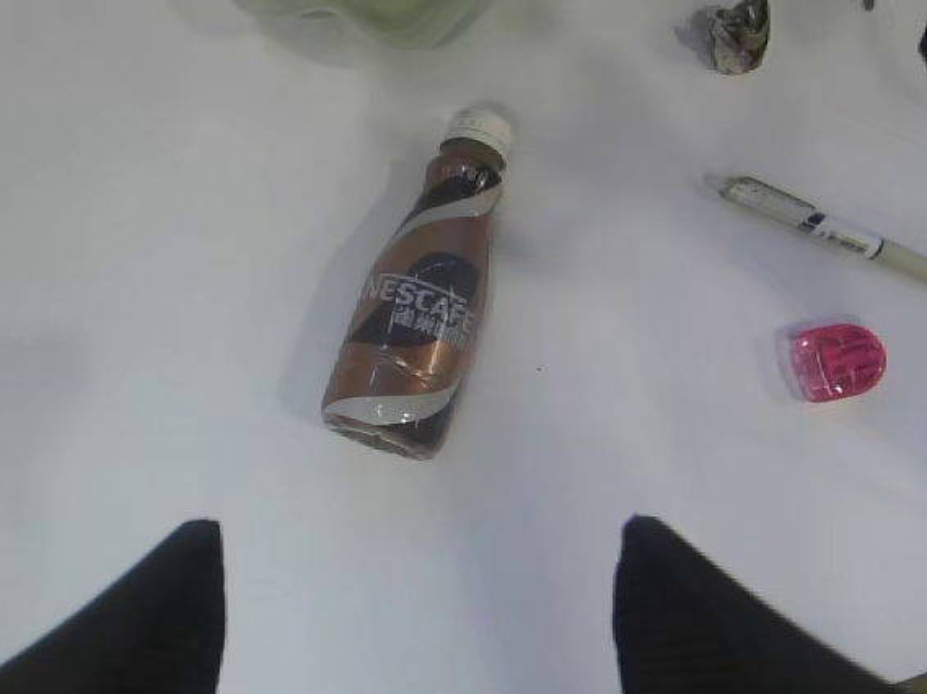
Prompt: Find the left/right offset of the silver-and-white clicker pen located at x=743, y=191 relative to the tips of the gripper. Give it in cm. Leave out the unit. Use signs: + is right.
Response: +17.0

Prompt: What's the forward offset of the bottle located at x=399, y=373 from the fingertips along the tool axis (cm)? Leave out the unit.
Response: 21.3

Prompt: In the gripper's own coordinates, how far up or down is the silver-and-white clicker pen located at x=743, y=191 from its approach axis (cm)? Leave out the unit. Count down as positive.
Response: -0.6

Prompt: Relative to my fingertips, how far to the side is the bottle located at x=399, y=373 (cm)? Leave out the unit. Use signs: + is right.
Response: -0.7

Prompt: if the hand moves 10 cm straight ahead, does it still fall short of the silver-and-white clicker pen located at x=743, y=191
Reply YES or NO.
Response: YES

